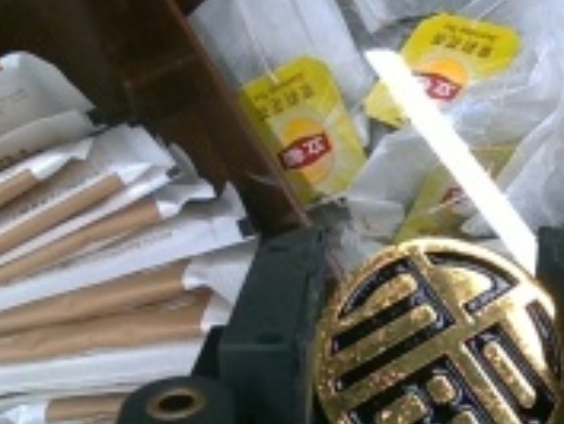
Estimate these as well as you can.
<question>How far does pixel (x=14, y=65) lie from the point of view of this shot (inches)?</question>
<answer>6 in</answer>
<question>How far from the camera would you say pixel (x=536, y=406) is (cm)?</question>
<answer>8 cm</answer>
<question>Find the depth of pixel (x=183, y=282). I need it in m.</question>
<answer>0.14 m</answer>
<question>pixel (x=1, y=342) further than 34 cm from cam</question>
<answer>No</answer>
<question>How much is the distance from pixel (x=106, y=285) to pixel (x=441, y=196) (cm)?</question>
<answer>7 cm</answer>
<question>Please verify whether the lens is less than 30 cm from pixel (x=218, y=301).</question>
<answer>Yes</answer>
